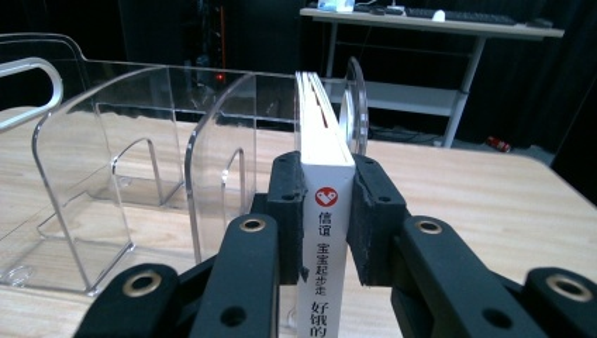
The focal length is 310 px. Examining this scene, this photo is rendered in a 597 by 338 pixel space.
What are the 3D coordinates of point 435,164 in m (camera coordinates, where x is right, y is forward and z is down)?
(0.179, 0.398, -0.006)

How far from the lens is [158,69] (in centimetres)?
24.9

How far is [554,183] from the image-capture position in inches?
14.64

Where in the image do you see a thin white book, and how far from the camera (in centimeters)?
(323, 176), 8.8 centimeters

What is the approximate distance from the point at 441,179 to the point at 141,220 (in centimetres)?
32.7

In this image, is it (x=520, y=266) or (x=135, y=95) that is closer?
(x=135, y=95)

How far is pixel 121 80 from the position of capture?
0.207 meters

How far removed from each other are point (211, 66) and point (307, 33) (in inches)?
24.30

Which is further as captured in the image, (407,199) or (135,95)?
(407,199)

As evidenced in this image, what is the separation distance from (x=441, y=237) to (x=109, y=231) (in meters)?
0.224

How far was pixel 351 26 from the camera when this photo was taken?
5.659 feet

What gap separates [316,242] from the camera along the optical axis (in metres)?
0.094

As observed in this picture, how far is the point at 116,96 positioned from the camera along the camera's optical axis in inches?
8.08

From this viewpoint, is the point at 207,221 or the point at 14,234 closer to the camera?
the point at 207,221

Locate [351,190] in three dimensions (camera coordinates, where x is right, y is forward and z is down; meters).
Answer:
(0.016, 0.090, 0.006)

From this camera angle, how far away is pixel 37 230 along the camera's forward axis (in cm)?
25.5

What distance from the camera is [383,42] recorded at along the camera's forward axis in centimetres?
174.3

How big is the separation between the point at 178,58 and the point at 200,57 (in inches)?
16.05
